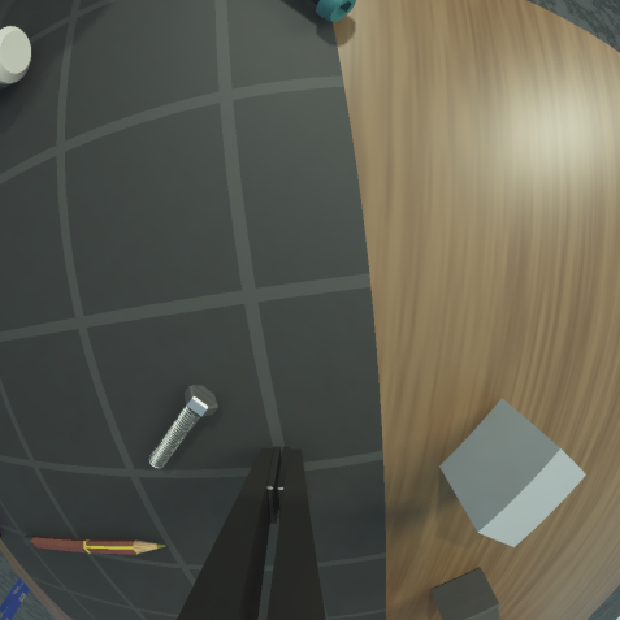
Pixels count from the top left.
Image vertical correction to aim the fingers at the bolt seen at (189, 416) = Up.
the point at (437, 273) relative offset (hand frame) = 47 mm to the right, 61 mm up, 6 mm forward.
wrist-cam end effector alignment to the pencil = 98 mm to the left, 62 mm down.
